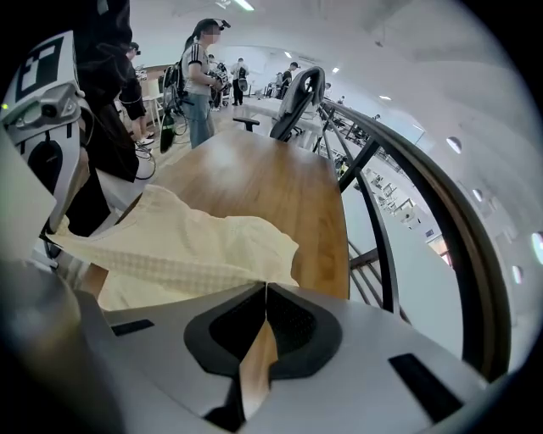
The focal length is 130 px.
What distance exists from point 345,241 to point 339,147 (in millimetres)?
4017

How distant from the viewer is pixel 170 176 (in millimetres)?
331

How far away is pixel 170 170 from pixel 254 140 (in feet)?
1.274

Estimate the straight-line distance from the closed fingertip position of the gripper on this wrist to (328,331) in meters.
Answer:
0.073

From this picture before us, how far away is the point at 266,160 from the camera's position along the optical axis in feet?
1.534

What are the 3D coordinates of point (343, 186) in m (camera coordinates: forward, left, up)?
(0.626, -0.404, 0.190)

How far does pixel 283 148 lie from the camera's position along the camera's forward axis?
1.819 ft

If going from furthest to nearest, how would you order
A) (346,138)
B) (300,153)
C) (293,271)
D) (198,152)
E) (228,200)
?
(346,138)
(300,153)
(198,152)
(228,200)
(293,271)

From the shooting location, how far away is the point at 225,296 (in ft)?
0.272

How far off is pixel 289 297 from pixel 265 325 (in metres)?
0.179

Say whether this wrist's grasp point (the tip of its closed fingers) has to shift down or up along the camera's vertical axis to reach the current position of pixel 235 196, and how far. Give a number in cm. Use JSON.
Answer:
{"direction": "up", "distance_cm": 12.0}

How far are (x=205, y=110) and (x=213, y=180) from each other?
3.612ft

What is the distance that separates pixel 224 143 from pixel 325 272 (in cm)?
59.6

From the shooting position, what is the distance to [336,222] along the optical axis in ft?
1.190

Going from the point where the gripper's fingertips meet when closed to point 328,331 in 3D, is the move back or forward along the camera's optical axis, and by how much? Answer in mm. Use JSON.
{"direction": "back", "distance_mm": 64}

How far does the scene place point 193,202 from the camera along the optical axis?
30.1 cm

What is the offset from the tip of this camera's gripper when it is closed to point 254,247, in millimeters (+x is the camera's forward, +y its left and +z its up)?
(134, 20, 1)

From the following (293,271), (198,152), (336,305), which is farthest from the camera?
(198,152)

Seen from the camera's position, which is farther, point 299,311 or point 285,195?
point 285,195

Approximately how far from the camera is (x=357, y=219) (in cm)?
242.6

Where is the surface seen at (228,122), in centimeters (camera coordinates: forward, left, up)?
(273.1, 103.5, 253.5)

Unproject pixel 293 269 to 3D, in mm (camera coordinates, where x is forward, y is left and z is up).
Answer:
(261, -52, -103)

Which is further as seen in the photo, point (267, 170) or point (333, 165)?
point (333, 165)

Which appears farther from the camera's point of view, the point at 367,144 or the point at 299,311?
the point at 367,144

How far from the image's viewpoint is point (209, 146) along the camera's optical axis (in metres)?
0.457

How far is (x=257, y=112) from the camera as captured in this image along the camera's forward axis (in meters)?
1.063

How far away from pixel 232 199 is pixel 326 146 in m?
1.210
